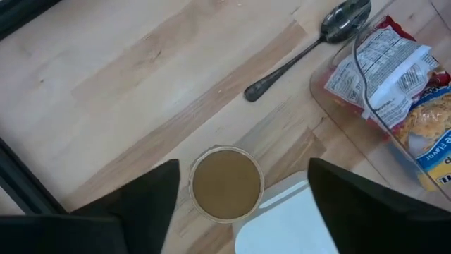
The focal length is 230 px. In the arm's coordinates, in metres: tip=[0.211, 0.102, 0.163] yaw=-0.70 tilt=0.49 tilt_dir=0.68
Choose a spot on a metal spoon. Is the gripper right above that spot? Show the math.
Metal spoon: at (309, 49)
Going straight down, the gripper lands at: (231, 165)
Offset right in the image: about 0.120 m
Offset up in the image: about 0.154 m
Image right, in the arm's axes = (cos(yaw), sin(yaw)) = (cos(-0.70), sin(-0.70)) = (0.765, -0.644)
Image up, in the arm's axes = (-sin(yaw), cos(yaw)) = (0.644, 0.765)
Move = offset right * image right + offset up * image up = 0.120 * (0.765, -0.644) + 0.154 * (0.644, 0.765) = (0.191, 0.041) m
New position = tip + move = (0.211, 0.102) + (0.191, 0.041) = (0.402, 0.143) m
Distance to move = sqrt(0.191^2 + 0.041^2) = 0.195 m
Lined up (within 0.02 m)? 0.195 >= 0.02, so no
